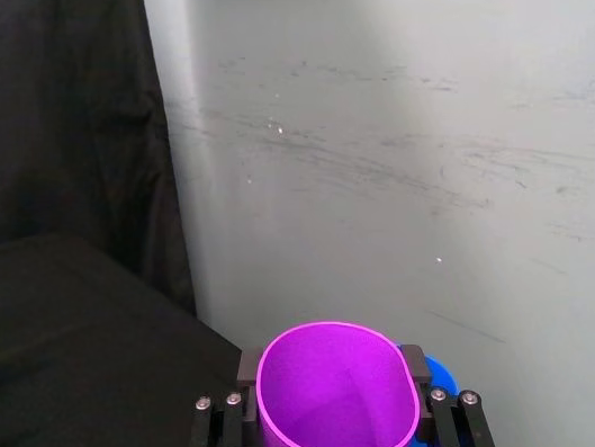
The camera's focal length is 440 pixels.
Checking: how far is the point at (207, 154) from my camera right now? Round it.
About 96 centimeters

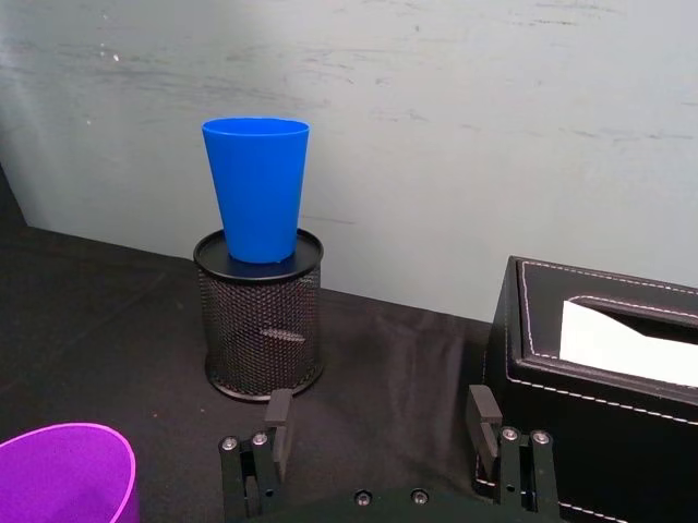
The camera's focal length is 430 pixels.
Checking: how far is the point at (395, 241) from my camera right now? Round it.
About 73 centimeters

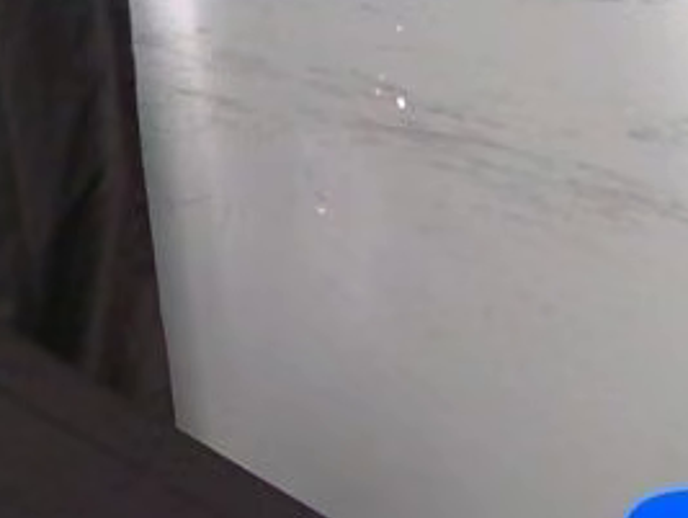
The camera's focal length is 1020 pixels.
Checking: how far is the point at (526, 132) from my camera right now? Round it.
About 80 centimeters

